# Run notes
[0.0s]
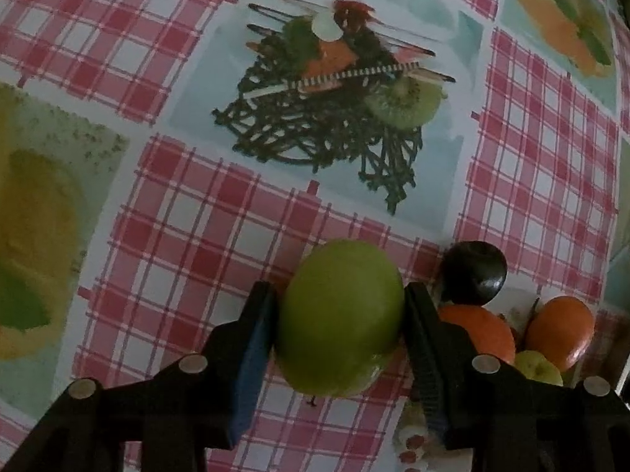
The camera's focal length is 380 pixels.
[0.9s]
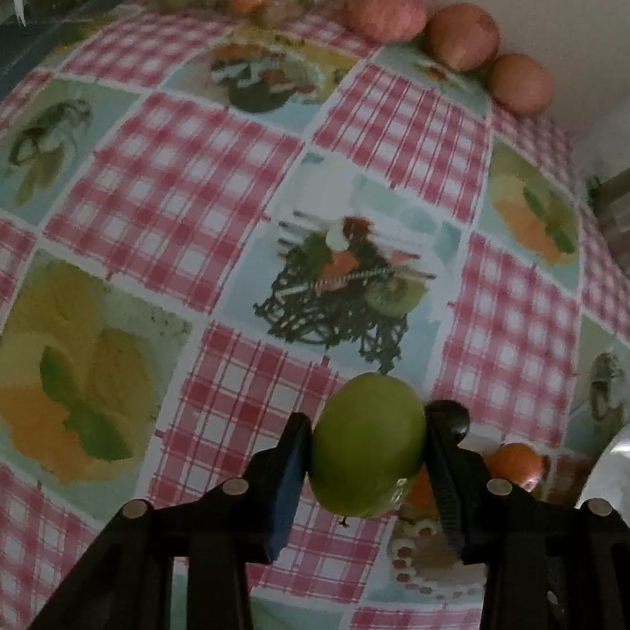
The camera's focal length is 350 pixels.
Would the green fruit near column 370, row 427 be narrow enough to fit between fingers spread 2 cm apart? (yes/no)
no
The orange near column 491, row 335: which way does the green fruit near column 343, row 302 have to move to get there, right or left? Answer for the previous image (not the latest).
right
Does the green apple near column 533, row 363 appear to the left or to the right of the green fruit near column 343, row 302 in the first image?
right
